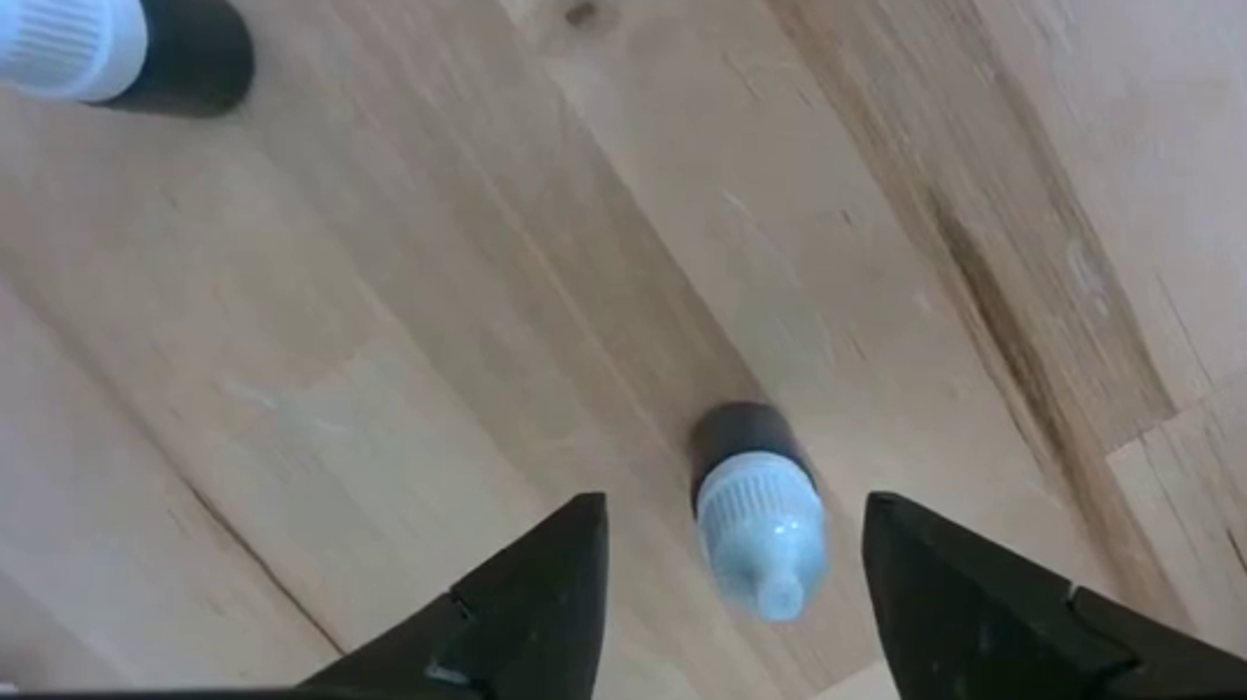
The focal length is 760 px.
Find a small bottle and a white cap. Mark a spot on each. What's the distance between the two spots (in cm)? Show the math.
Small bottle: at (759, 505), depth: about 9.5 cm
White cap: at (56, 40), depth: about 8.1 cm
Gap in the image plane: about 9.4 cm
Depth gap = 9.5 - 8.1 = 1.4 cm
Distance = sqrt(gap in the image plane^2 + depth gap^2) = sqrt(9.4^2 + 1.4^2) = 9.5 cm
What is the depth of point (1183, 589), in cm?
14.4
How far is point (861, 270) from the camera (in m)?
0.125
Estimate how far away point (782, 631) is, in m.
0.146
